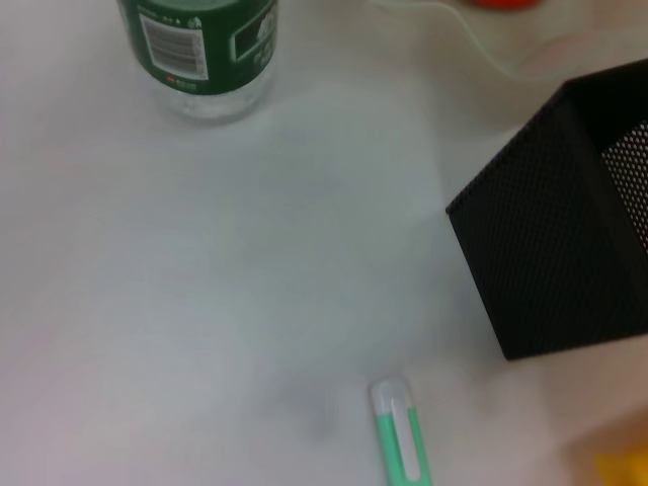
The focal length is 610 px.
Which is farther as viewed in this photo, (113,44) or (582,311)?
(113,44)

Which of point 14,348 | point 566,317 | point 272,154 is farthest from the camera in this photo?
point 272,154

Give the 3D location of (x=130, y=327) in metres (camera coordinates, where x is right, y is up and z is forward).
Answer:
(-0.079, -0.033, 0.244)

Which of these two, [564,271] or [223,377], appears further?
[223,377]

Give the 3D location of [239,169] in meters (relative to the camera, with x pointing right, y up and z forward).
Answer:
(-0.040, 0.033, 0.268)

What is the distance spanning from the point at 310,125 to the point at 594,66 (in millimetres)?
142

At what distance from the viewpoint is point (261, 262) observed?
10.14 inches

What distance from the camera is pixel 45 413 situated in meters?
0.232

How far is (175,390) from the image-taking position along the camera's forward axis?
239 millimetres

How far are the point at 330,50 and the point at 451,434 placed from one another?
0.594 ft

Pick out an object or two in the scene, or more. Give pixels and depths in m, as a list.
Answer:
- knife (400,430): 0.237 m
- pen holder (567,233): 0.191 m
- bottle (200,52): 0.215 m

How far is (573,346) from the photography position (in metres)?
0.206

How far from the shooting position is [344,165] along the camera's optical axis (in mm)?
275

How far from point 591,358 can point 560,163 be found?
116mm

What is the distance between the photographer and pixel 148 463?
0.232m

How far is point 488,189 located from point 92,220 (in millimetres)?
159

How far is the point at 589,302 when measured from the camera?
19.0cm

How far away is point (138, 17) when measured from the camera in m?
0.206
